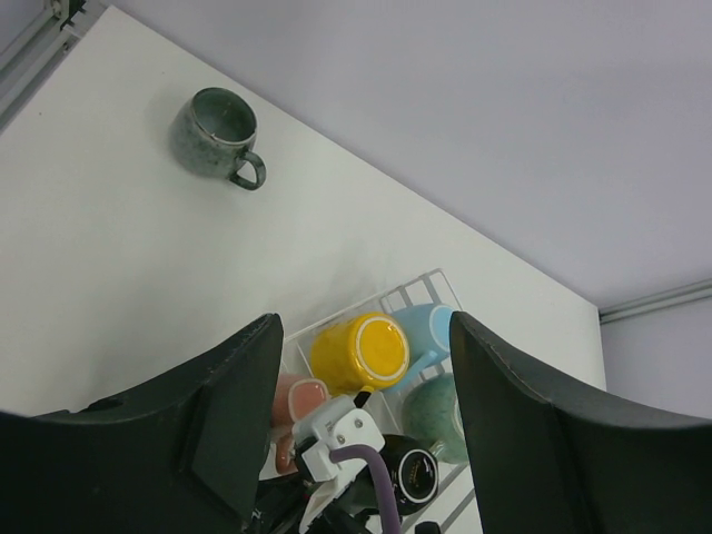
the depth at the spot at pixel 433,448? about 49.0cm
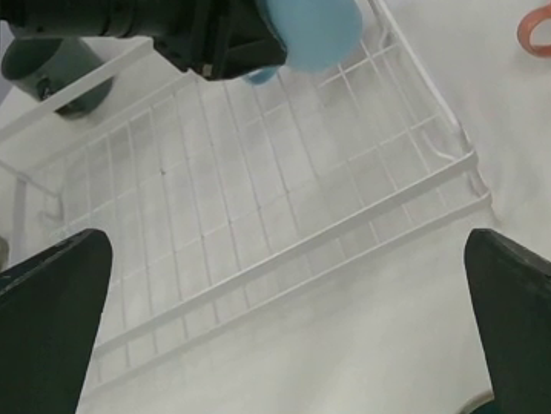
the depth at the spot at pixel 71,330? about 12.7cm
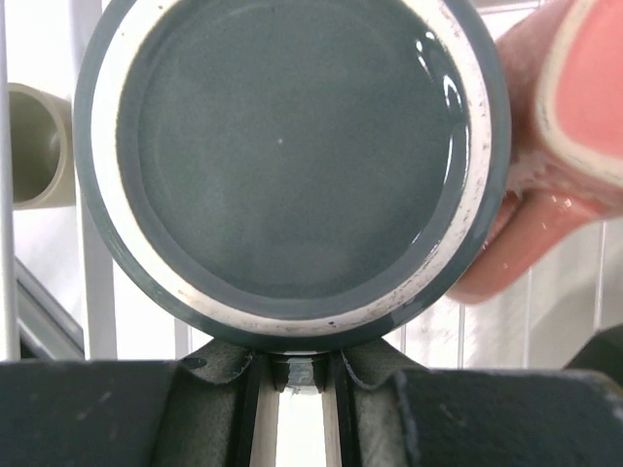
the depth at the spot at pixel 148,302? about 24.3cm
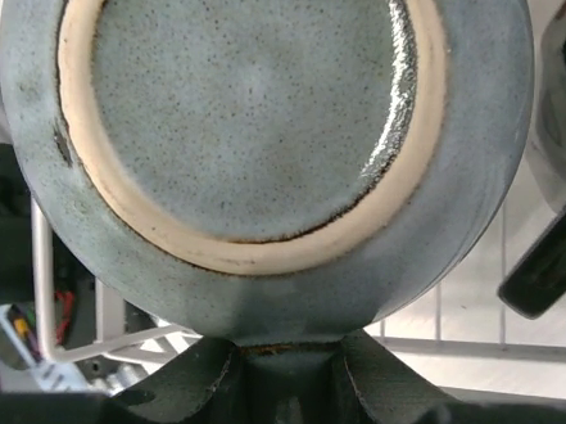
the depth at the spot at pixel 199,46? about 8.0cm
